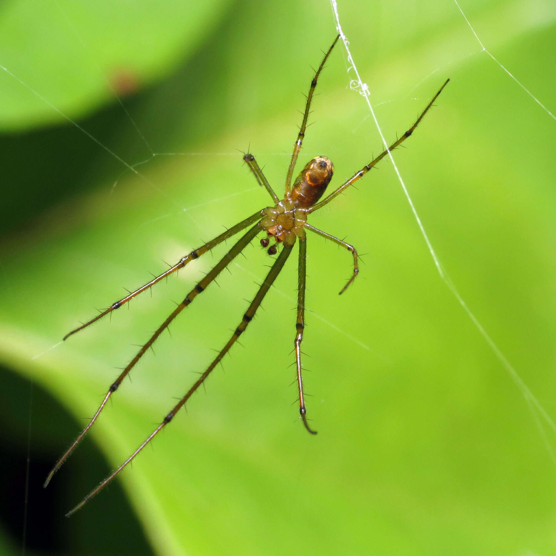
Operator: Estimate the camera's range to the long-jawed orb weaver spider @ <274, 228>. (Unit: inches)
Robot: It's about 1.7 in away.
Operator: Estimate the camera's range to the spot at pixel <483, 295>. (Unit: inches)
Robot: It's about 1.7 in away.
Operator: Estimate the camera's range to the spot at pixel <49, 264>. (Unit: inches)
Robot: It's about 1.8 in away.
Operator: Estimate the camera's range to the spot at pixel <411, 277>. (Unit: inches)
Robot: It's about 1.7 in away.
Operator: Estimate the camera's range to the spot at pixel <131, 193>. (Unit: inches)
Robot: It's about 1.8 in away.
